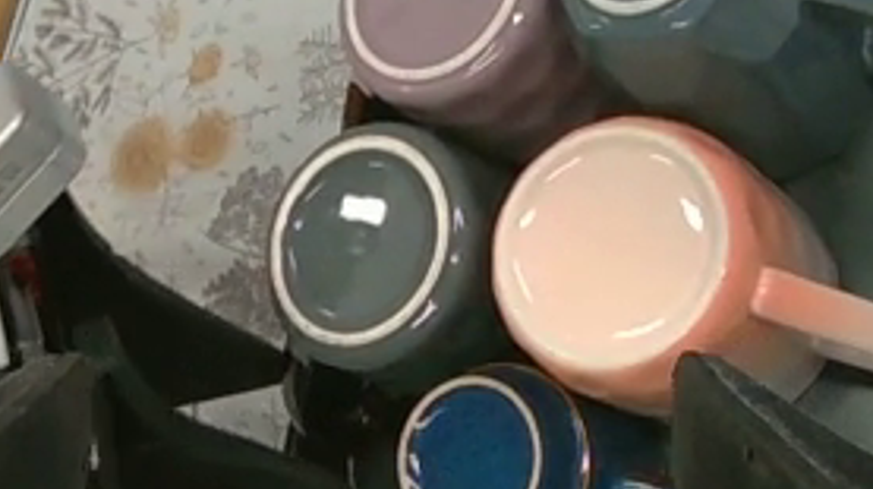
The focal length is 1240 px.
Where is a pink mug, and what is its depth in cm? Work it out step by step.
Pixel: (638, 250)
Opposite edges: (619, 405), (791, 203)
Size in the image = √((791 - 619)² + (405 - 203)²) = 265 px
Real size ≈ 7.8 cm
Depth = focal length × real size / size in the image = 1240 × 7.8 / 265 = 36.5 cm
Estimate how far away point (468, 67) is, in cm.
40.1
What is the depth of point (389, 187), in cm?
40.4
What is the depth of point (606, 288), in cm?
35.2
